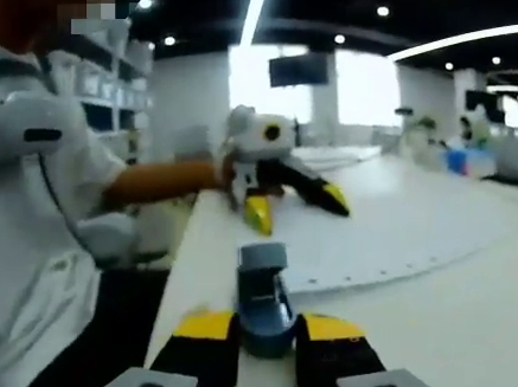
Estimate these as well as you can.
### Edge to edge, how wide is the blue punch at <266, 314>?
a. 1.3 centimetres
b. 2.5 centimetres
b

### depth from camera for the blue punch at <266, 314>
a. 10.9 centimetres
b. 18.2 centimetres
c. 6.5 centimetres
a

